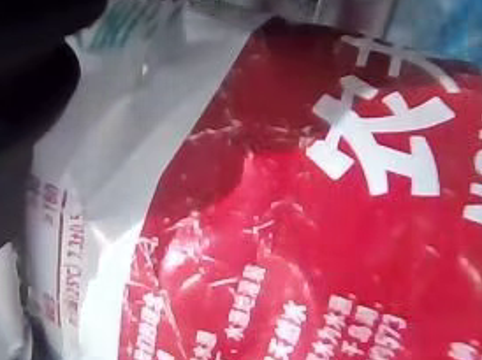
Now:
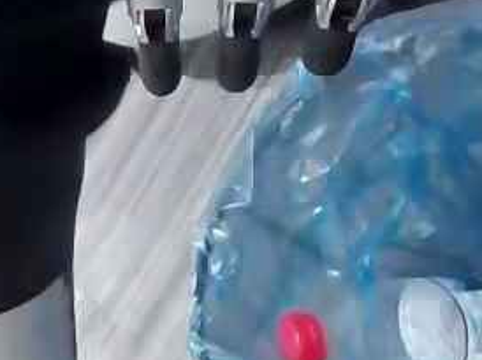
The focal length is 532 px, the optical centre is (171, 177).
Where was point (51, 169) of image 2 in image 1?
on the gripper
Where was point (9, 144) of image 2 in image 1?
on the gripper
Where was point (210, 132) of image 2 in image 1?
hidden
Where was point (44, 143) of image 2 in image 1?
on the gripper
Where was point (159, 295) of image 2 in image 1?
hidden
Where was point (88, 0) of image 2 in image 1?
on the gripper
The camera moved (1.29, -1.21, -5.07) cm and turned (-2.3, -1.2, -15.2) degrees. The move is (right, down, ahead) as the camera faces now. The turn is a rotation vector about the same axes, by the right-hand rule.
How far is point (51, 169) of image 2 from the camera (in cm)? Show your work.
In image 1: it moves with the camera, so can't triangulate
Depth: about 5.6 cm
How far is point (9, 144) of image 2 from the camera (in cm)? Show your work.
In image 1: it moves with the camera, so can't triangulate
Depth: about 5.1 cm
